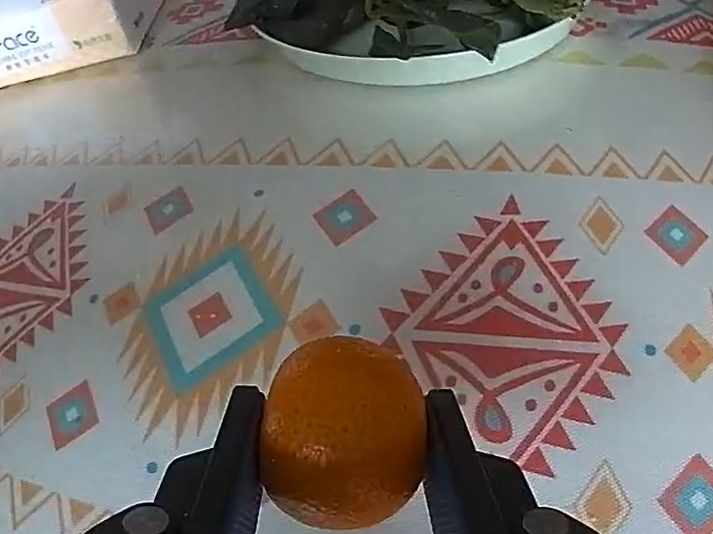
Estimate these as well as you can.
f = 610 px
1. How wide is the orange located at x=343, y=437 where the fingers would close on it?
2.9 cm
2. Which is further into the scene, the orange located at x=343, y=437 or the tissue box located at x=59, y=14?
the tissue box
